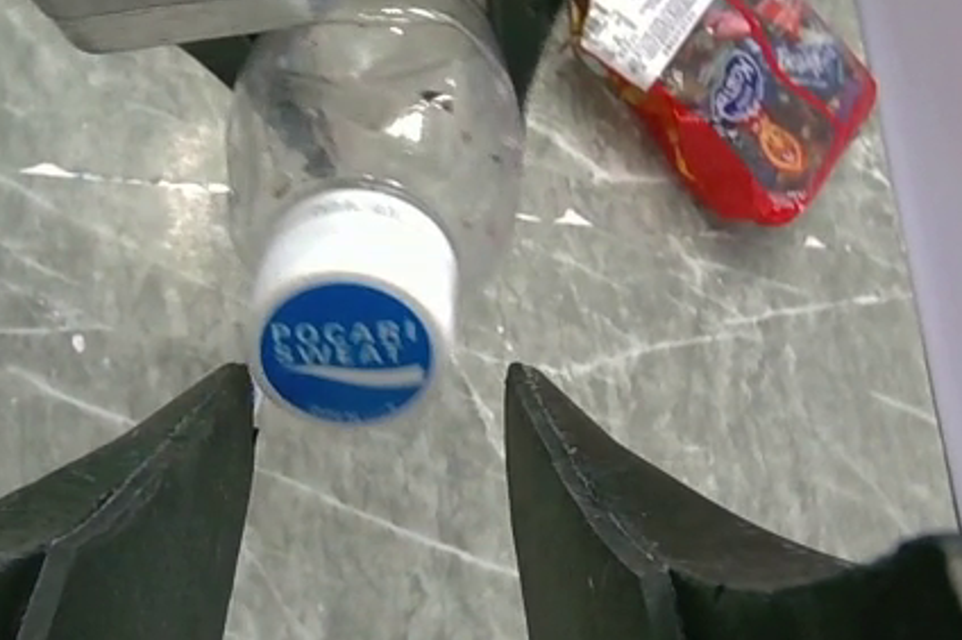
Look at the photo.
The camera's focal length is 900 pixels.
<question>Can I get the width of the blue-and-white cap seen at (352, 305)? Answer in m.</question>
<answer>approx. 0.027 metres</answer>
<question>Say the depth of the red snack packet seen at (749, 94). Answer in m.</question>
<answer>approx. 0.555 metres</answer>
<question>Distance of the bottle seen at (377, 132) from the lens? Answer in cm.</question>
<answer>approx. 13.7 centimetres</answer>
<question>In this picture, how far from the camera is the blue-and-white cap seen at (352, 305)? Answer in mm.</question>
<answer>approx. 117 millimetres</answer>
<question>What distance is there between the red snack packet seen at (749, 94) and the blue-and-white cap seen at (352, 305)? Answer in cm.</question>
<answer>approx. 50.4 centimetres</answer>
